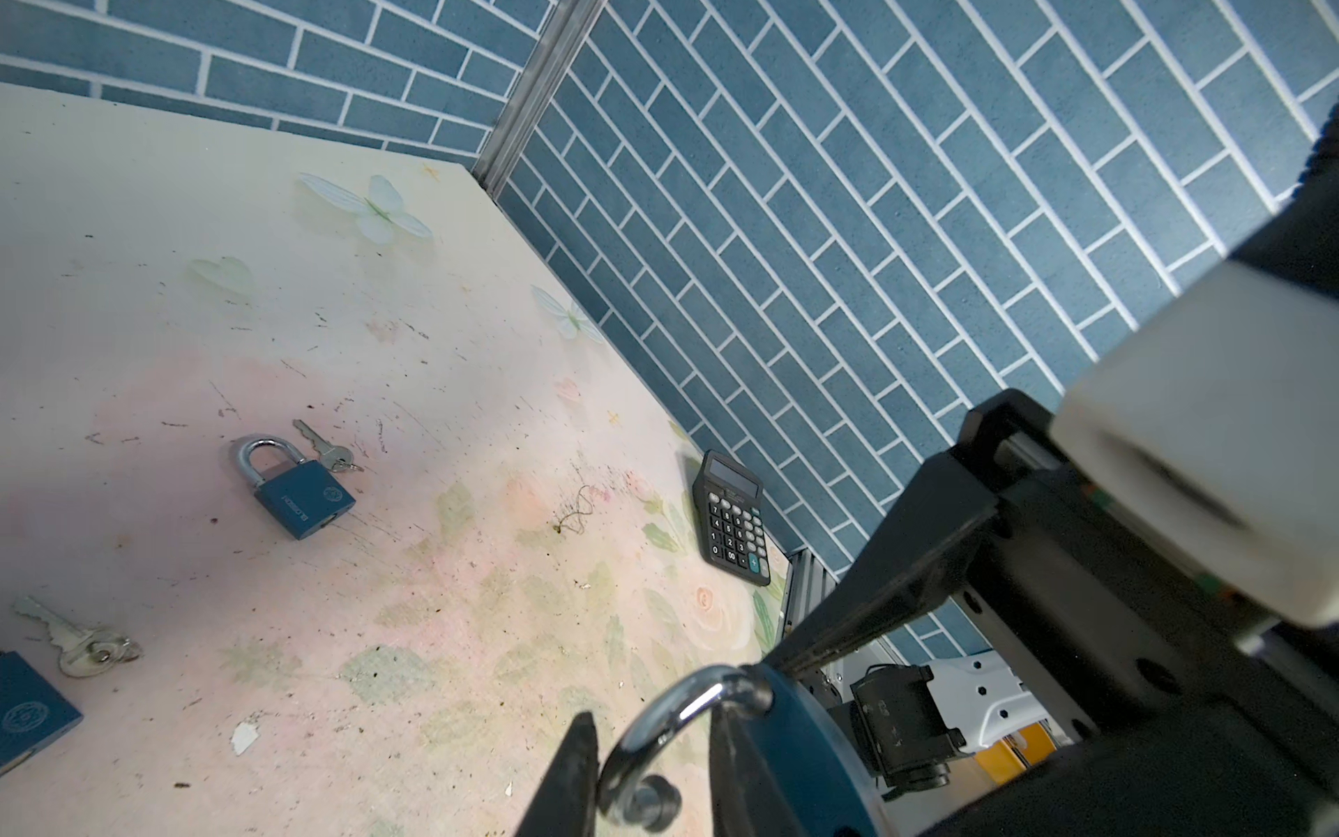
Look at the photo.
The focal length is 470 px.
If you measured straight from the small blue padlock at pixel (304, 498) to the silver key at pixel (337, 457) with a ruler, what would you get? It's about 0.044 m.
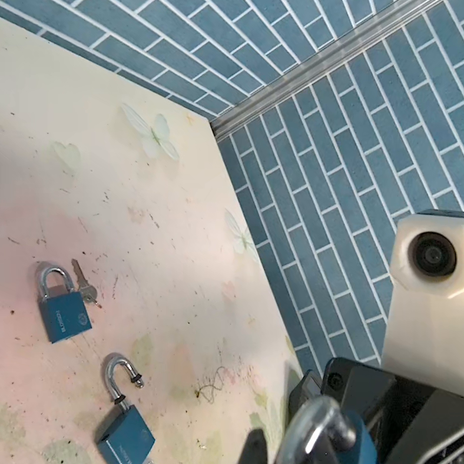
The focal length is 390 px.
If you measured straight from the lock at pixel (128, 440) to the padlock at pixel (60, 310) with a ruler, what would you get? It's about 0.121 m.
